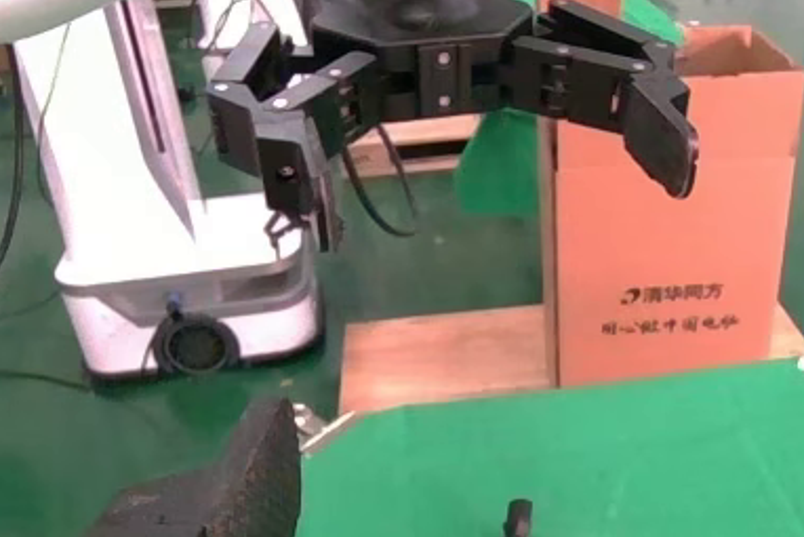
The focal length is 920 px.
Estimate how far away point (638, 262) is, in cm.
155.5
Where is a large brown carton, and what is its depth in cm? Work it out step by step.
Pixel: (659, 262)
Opposite edges: (547, 208), (789, 201)
Apparent span = √((789 - 547)² + (208 - 201)²) = 242 px
Real span ≈ 39.7 cm
Distance from the camera = focal length · real span / apparent span = 920 · 39.7 / 242 = 150.9 cm
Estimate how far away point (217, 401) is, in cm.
219.1
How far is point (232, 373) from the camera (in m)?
2.278
